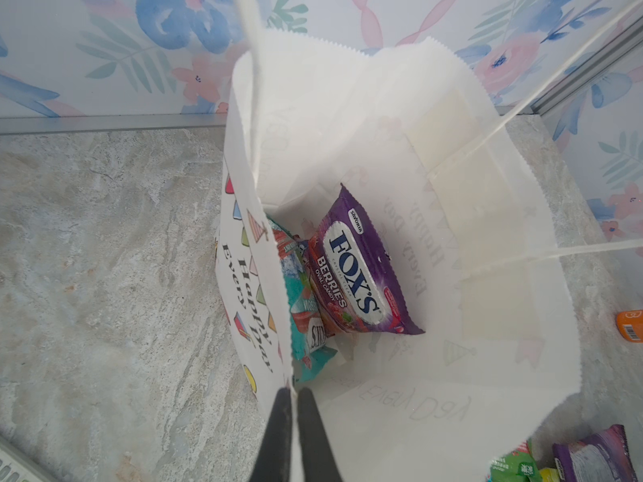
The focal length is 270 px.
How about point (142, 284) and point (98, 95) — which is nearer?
point (142, 284)

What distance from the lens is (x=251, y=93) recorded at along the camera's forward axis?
12.6cm

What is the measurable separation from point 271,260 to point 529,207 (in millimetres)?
161

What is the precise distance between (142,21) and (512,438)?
462mm

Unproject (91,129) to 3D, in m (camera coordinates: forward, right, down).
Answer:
(0.343, -0.313, -0.142)

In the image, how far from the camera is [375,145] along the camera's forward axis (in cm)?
21.7

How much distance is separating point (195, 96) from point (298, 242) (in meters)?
0.279

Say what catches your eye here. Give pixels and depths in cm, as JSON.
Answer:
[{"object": "bagged teal packet", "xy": [303, 317], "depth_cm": 25.4}, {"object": "bagged purple packet", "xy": [357, 275], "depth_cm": 24.8}]

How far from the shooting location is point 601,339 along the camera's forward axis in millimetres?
528

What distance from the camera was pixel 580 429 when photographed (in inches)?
17.75

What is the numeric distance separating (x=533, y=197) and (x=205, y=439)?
13.98 inches

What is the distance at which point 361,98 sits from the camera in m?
0.176

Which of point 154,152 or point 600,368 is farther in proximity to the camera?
point 600,368

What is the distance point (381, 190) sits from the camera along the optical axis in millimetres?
238

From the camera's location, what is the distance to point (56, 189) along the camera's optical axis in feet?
1.006

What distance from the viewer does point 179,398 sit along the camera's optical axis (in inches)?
11.21

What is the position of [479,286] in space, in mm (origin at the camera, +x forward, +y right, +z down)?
(189, 104, 28)

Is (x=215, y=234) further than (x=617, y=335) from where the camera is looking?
No
